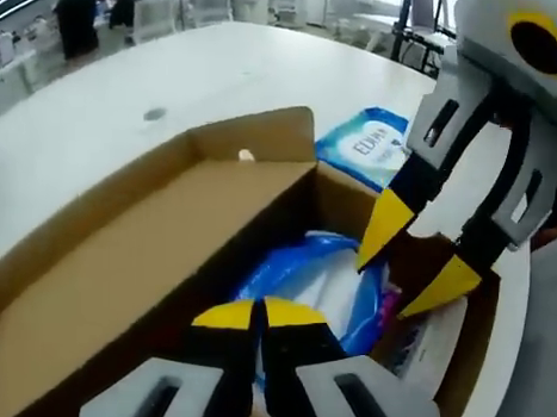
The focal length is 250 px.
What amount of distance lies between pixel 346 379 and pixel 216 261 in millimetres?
82

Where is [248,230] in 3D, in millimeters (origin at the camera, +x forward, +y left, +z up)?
(130, 15, -11)

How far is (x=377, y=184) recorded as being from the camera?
8.86 inches

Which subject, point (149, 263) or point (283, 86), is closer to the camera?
point (149, 263)

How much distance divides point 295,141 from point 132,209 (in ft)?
0.529

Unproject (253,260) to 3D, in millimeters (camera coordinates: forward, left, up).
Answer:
(145, 14, -30)

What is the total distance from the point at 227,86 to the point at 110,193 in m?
0.315

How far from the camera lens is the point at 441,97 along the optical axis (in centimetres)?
9.4

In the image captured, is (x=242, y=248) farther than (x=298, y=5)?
No

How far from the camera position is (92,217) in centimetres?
18.6

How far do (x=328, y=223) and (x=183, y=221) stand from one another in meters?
0.100

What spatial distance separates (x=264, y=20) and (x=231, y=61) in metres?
3.643

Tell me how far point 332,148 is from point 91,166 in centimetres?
30.8

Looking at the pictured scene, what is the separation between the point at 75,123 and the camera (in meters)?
0.334

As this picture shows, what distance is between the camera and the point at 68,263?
0.155 m

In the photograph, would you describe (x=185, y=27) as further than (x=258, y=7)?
No

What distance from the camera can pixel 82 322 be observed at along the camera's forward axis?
92 mm

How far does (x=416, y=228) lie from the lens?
0.244 metres

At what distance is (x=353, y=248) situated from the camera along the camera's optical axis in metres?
0.164

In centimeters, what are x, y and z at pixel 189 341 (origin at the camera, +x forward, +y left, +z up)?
(7.2, 2.8, -4.5)

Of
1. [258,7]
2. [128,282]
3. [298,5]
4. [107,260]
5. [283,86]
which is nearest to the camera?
[128,282]

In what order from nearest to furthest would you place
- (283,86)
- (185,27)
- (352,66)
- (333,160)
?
(333,160)
(283,86)
(352,66)
(185,27)

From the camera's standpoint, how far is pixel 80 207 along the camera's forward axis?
0.176 metres
